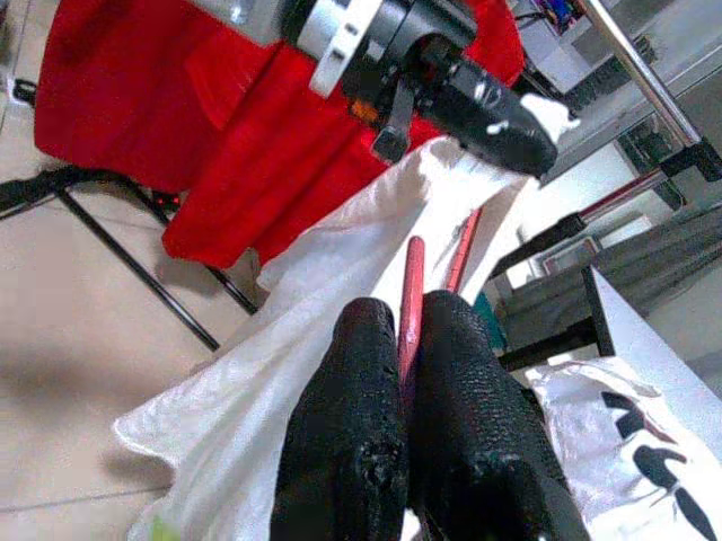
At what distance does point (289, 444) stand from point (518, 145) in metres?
0.19

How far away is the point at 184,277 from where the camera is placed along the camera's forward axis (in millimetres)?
1037

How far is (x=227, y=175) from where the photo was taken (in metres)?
0.74

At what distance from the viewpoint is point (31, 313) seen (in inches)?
31.86

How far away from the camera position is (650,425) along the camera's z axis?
506 millimetres

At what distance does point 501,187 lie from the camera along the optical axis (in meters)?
0.23

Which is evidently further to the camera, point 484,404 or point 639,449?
point 639,449

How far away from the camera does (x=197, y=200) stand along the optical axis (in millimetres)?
767

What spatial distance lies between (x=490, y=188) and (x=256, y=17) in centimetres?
13.6

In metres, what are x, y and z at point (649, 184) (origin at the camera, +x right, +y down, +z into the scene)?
(0.400, -0.113, 0.627)

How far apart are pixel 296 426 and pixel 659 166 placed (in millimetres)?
712

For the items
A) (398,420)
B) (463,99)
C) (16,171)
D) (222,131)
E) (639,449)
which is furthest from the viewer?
(16,171)

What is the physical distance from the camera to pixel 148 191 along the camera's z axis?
1085mm

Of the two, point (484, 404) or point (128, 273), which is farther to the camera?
point (128, 273)

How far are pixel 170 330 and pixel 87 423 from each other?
0.763ft

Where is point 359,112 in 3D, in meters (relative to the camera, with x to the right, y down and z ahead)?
(-0.001, -0.078, 0.230)

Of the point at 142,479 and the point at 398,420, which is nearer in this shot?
the point at 398,420

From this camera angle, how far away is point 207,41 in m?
0.56

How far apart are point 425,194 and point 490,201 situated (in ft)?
0.11

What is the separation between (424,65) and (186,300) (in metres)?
0.92

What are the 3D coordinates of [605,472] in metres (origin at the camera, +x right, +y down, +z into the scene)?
(0.247, 0.210, 0.456)

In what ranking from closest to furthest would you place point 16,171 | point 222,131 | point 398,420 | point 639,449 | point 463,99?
point 398,420 → point 463,99 → point 639,449 → point 222,131 → point 16,171

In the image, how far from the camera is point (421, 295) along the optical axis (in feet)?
0.29
